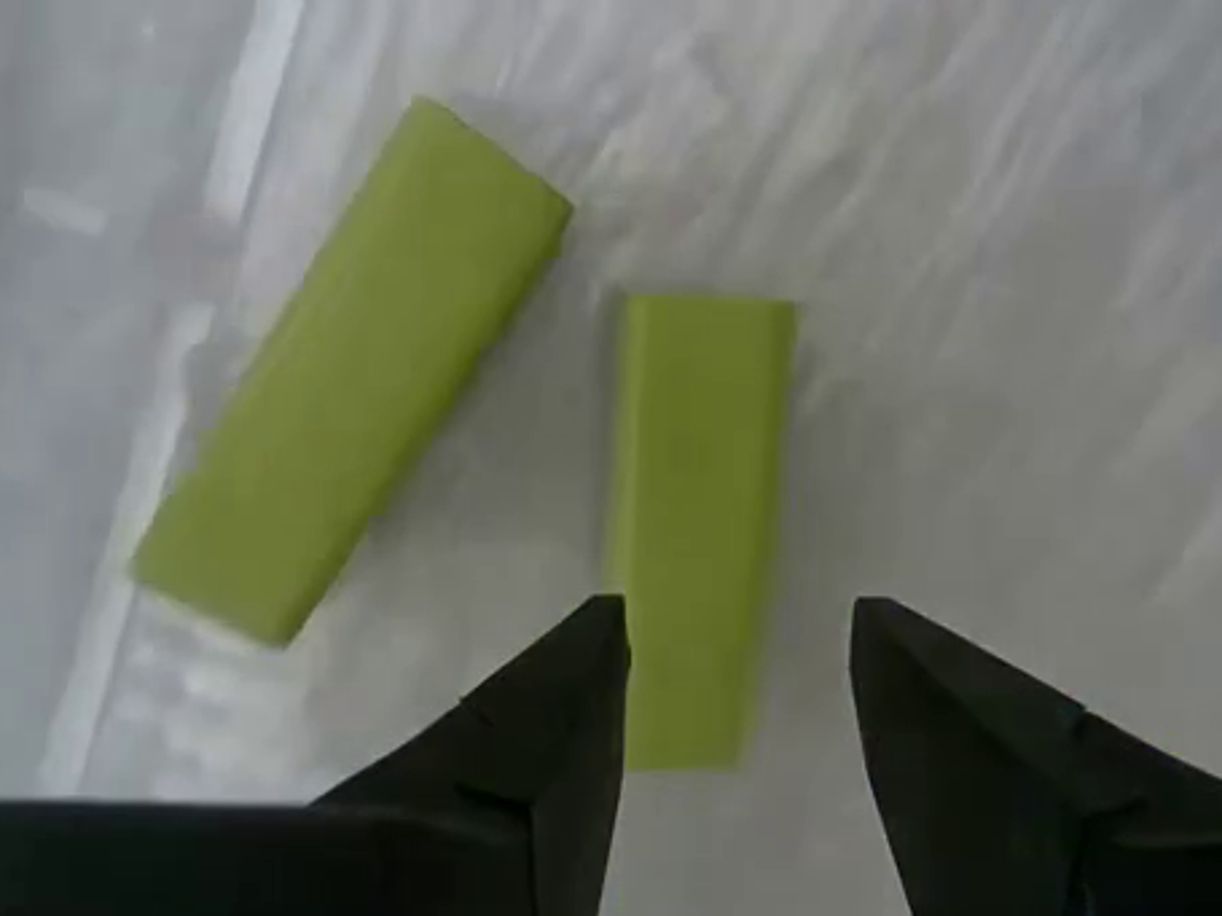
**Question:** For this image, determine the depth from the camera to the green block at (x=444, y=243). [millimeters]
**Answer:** 112 mm

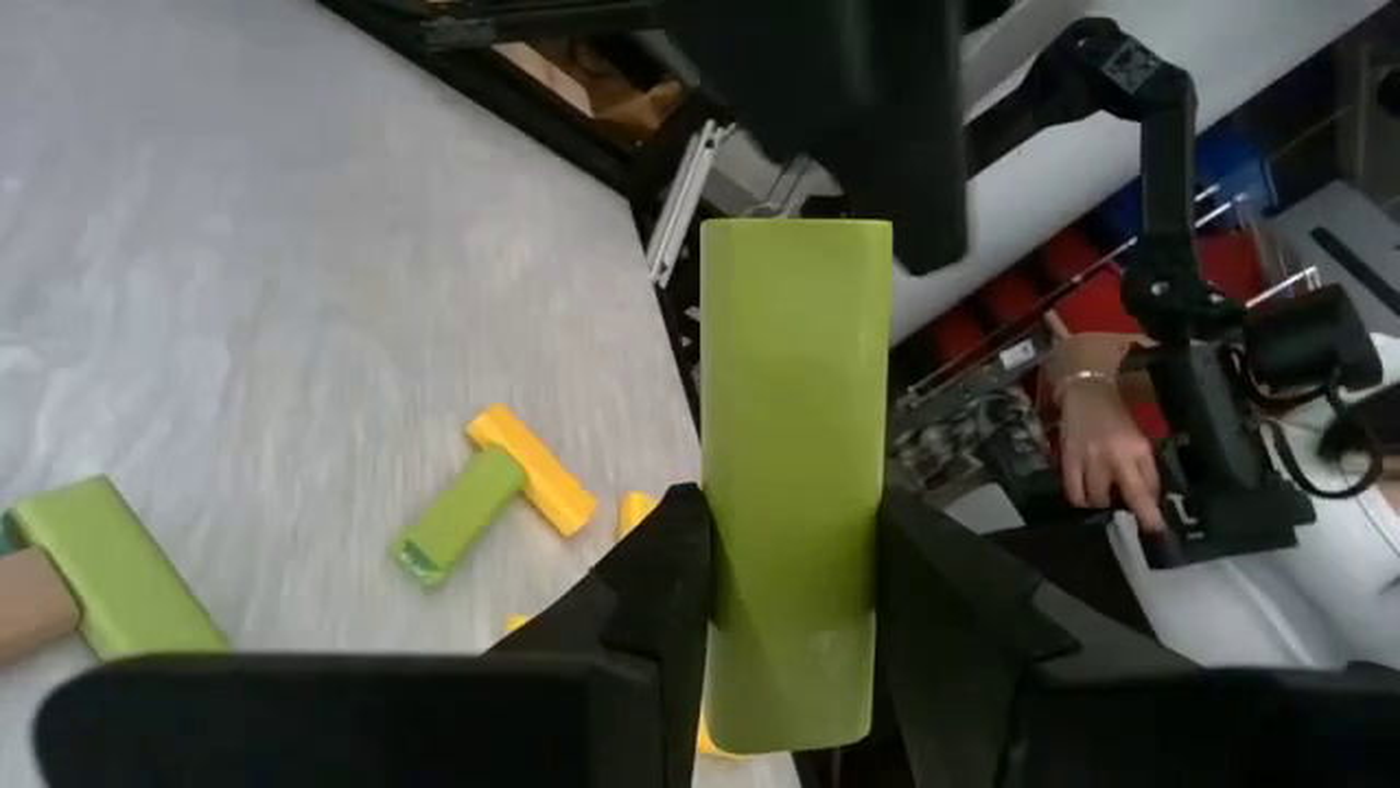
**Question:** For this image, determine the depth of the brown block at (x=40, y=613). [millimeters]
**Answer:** 188 mm

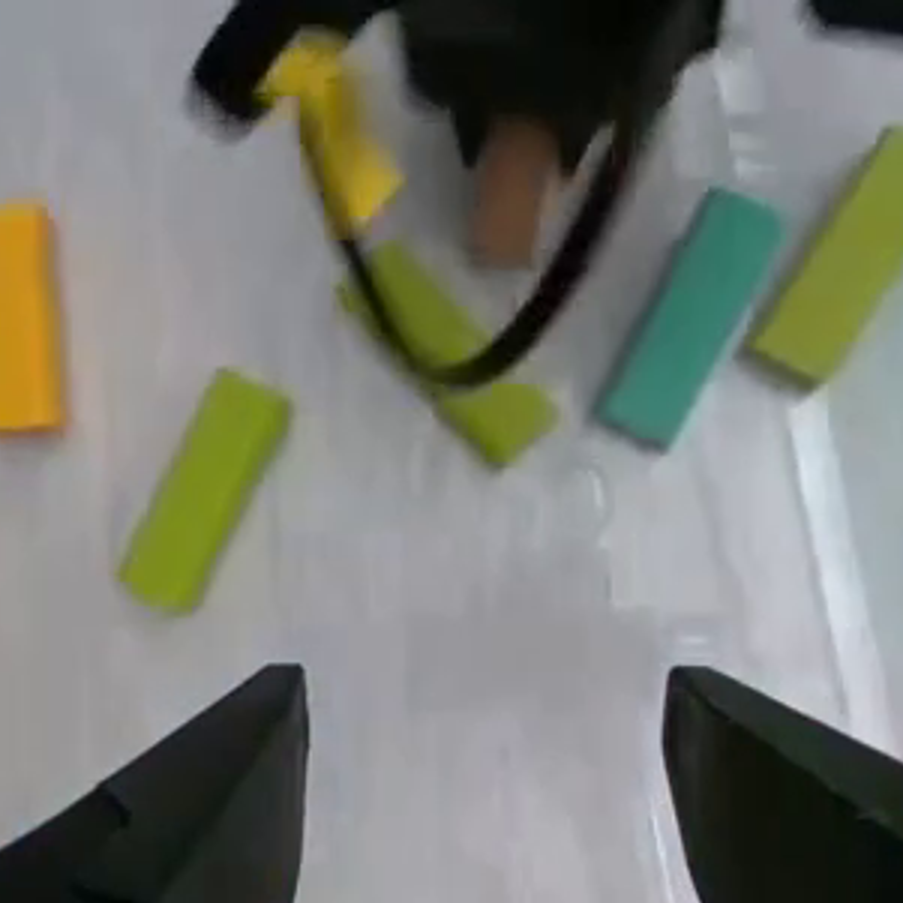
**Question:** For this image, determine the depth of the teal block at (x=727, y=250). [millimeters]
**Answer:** 281 mm

